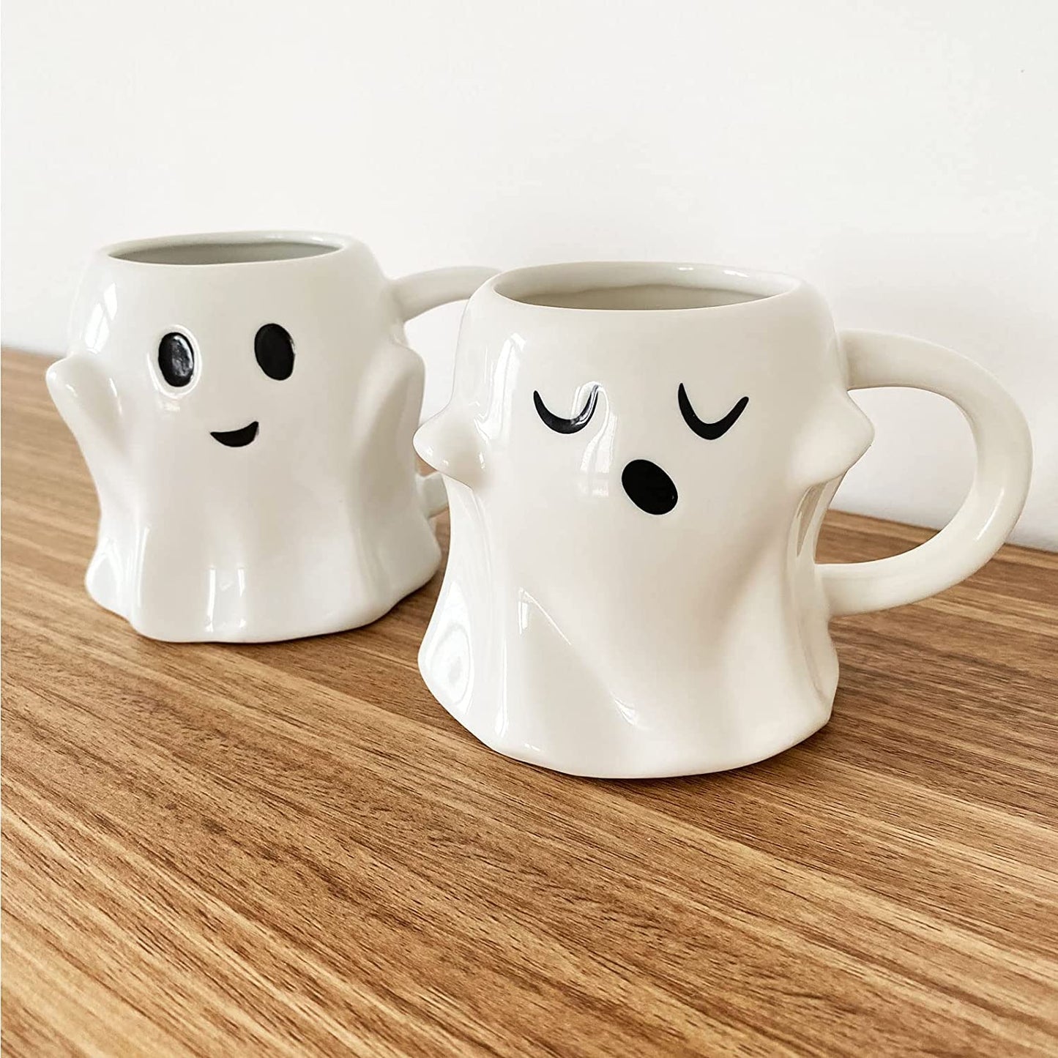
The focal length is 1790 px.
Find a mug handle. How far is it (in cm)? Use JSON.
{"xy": [982, 495], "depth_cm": 39.5}
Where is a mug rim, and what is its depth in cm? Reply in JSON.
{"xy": [637, 276], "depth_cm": 41.4}
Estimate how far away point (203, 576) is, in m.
0.448
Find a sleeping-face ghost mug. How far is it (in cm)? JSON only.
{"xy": [670, 513], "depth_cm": 36.7}
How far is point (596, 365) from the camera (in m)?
0.363
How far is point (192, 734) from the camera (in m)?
0.408
